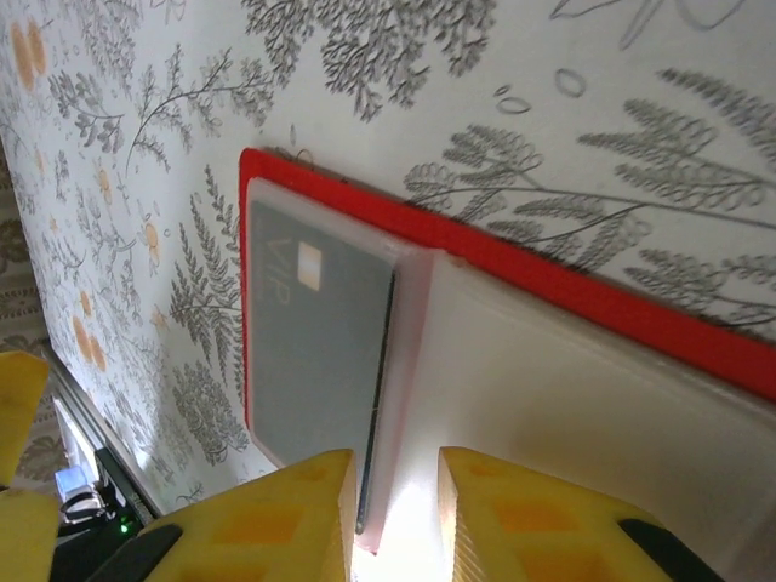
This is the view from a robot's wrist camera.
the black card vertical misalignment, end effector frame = Up: 2.2 cm
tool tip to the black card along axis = 3.6 cm
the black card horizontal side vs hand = Left
